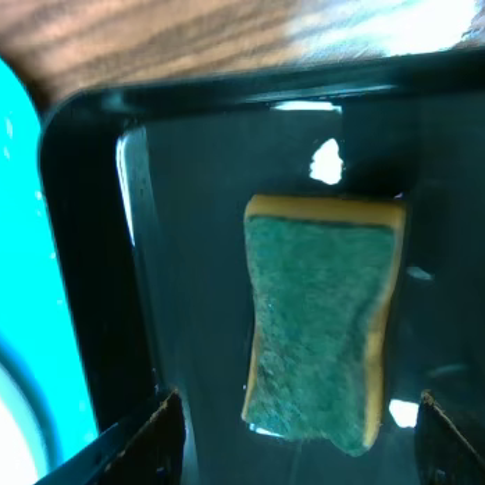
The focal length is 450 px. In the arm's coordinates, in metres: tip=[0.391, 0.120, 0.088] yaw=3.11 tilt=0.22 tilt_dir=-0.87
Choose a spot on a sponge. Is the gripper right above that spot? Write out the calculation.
Sponge: at (324, 242)
Where the gripper would land: (325, 300)
Offset right in the picture ≈ -0.002 m
Offset up in the picture ≈ 0.021 m
Picture right, in the arm's axes = (cos(yaw), sin(yaw)) = (cos(3.11), sin(3.11)) = (-1.000, 0.032)
Picture up, in the arm's axes = (-sin(yaw), cos(yaw)) = (-0.032, -1.000)
Move = offset right × picture right + offset up × picture up = -0.002 × (-1.000, 0.032) + 0.021 × (-0.032, -1.000) = (0.001, -0.021) m
Goal = tip + move = (0.391, 0.120) + (0.001, -0.021) = (0.392, 0.099) m
Length of the move = √(0.001² + (-0.021)²) = 0.021 m
Lined up (within 0.02 m)? 0.021 ≥ 0.02, so no
